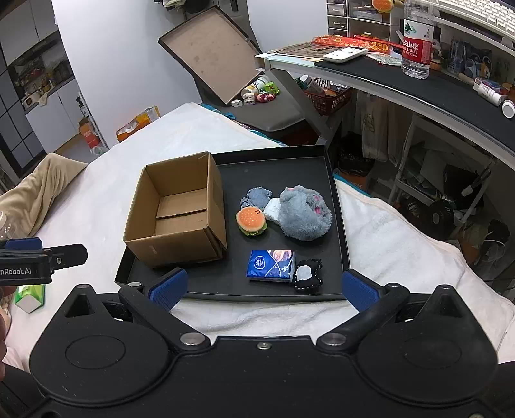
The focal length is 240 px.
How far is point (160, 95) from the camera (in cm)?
157.8
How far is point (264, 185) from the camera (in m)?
0.53
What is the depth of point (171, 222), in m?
0.48
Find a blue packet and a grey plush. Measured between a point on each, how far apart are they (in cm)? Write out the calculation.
Blue packet: at (267, 264), depth ≈ 37.7 cm
Grey plush: at (299, 221), depth ≈ 38.2 cm
Offset across the image ≈ 8.6 cm
Depth offset = 38.2 - 37.7 = 0.5 cm
Distance = √(offset across the image² + depth offset²) = √(8.6² + 0.5²) = 8.6 cm
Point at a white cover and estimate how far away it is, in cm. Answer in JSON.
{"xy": [387, 250], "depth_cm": 37.9}
